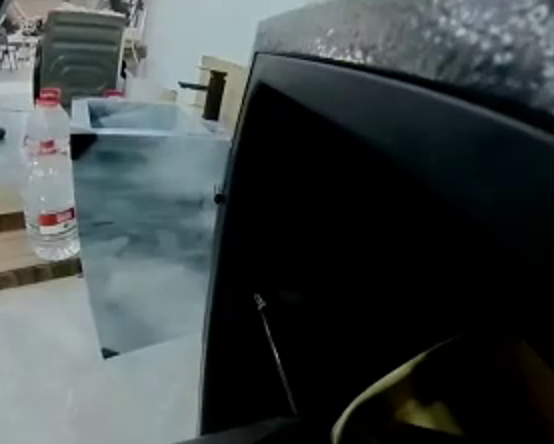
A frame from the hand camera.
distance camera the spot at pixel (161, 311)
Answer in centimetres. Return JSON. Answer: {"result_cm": 110.7}
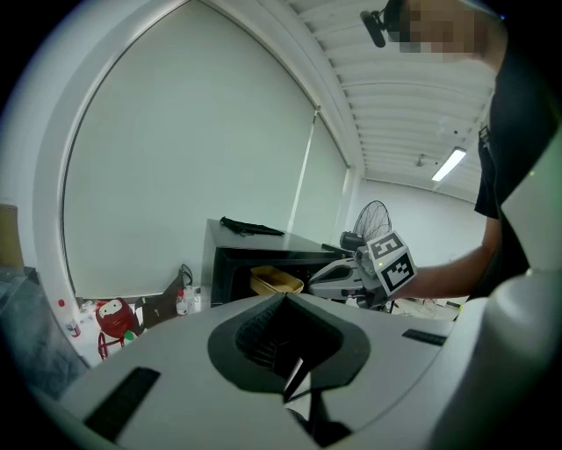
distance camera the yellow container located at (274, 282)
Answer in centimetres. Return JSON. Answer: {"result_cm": 45.7}
